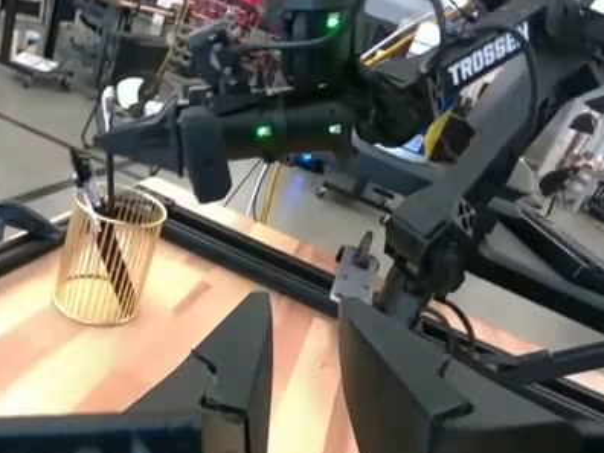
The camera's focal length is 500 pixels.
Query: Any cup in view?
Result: Yes
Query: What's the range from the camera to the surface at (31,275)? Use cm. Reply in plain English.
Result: I'd estimate 43.1 centimetres.
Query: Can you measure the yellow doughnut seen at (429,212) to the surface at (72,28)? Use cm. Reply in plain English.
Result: I can't find the yellow doughnut in this picture.
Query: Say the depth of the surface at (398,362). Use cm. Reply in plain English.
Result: About 7.5 centimetres.
